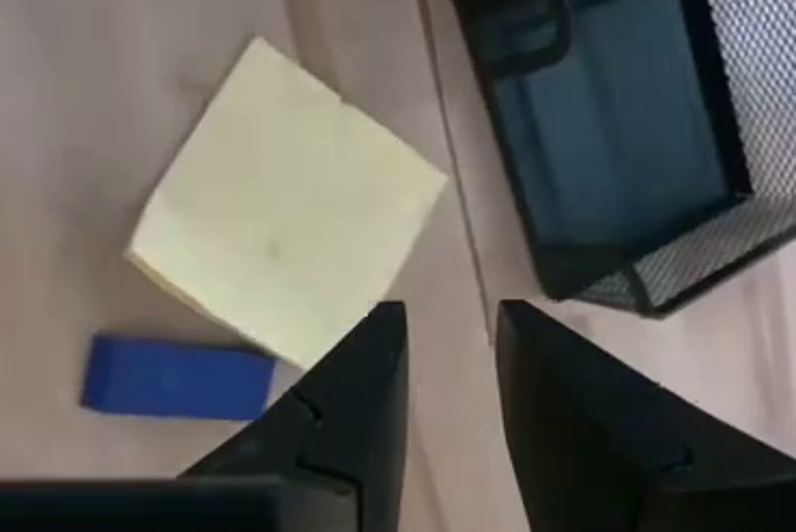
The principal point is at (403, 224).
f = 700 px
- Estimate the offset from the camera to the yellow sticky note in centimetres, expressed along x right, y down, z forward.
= [-3.0, -0.6, 20.9]
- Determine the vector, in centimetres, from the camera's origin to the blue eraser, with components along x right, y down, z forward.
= [-6.5, 4.4, 19.1]
